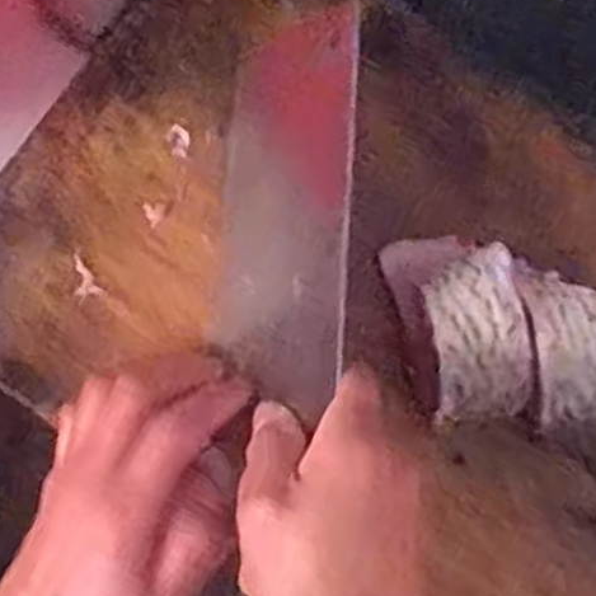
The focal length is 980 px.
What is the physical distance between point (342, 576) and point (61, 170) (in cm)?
22.3

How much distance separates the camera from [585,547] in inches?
18.12

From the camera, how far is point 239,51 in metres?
0.474

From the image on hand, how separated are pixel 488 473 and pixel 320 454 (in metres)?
0.116

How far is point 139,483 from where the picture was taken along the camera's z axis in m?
0.386

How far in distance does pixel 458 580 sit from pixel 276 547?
0.420 ft

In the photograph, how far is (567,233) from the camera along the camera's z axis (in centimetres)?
49.0

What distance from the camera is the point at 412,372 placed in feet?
1.496

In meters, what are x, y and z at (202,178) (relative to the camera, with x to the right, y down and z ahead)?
(-0.046, -0.057, 0.464)

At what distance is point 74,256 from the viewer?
0.446 meters

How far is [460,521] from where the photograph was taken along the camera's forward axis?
45.0 centimetres

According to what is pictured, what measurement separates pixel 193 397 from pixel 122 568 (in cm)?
7.1

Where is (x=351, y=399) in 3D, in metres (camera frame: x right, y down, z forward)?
(0.018, 0.037, 0.375)

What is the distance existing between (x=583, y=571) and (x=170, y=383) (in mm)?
196

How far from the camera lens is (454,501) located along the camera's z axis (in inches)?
17.66

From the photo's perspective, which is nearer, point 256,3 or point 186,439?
point 186,439

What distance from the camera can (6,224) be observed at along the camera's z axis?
44.1cm

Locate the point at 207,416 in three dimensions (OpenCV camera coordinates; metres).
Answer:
(-0.037, 0.047, 0.396)

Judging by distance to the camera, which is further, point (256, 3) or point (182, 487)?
point (256, 3)

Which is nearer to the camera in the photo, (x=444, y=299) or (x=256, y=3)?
(x=444, y=299)

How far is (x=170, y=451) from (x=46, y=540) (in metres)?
0.066
